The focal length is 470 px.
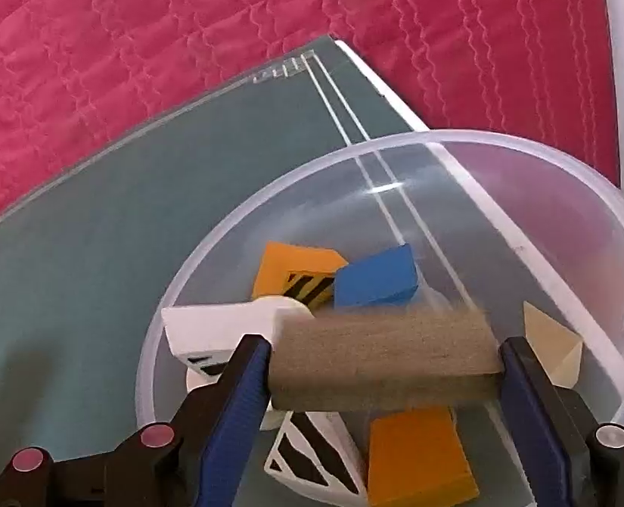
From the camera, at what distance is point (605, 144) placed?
0.81m

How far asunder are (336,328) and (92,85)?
2.147 ft

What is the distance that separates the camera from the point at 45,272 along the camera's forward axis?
414mm

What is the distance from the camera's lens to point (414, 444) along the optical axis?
0.417 feet

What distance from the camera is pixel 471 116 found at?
2.368 feet

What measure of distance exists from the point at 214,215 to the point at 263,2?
1.303 feet

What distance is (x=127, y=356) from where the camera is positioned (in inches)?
10.71

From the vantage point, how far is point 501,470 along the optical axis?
0.468 ft

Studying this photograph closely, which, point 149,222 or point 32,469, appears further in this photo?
point 149,222

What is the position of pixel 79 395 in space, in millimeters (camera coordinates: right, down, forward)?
(-150, 91, 263)

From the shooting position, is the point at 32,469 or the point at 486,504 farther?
the point at 486,504

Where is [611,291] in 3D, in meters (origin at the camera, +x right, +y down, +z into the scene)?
(0.120, 0.018, 0.162)

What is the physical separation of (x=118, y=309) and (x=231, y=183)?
0.14 metres

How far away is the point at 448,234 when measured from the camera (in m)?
0.24

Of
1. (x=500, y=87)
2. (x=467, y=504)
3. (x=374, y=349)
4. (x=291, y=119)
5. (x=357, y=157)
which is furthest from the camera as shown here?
(x=500, y=87)

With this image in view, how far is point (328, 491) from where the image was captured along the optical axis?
135 millimetres

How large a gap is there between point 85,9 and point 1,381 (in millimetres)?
508

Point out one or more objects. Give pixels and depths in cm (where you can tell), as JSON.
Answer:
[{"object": "brown wooden block", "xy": [381, 353], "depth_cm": 11.5}, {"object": "clear plastic bowl", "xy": [606, 194]}, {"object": "orange block", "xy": [417, 458], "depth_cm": 12.3}, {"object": "blue block", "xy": [377, 278], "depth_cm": 20.6}]
